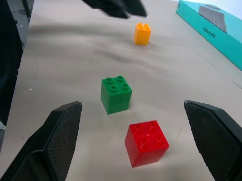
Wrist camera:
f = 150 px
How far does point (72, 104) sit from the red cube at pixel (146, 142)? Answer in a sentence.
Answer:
The estimated distance from point (72, 104) to the red cube at pixel (146, 142) is 8 cm.
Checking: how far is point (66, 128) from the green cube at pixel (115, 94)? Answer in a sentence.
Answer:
Between point (66, 128) and the green cube at pixel (115, 94), the distance is 11 cm.
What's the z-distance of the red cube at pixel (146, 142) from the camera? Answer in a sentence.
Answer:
Relative to the camera, the red cube at pixel (146, 142) sits at a depth of 13 cm.
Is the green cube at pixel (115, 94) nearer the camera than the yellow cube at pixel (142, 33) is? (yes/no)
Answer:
Yes.
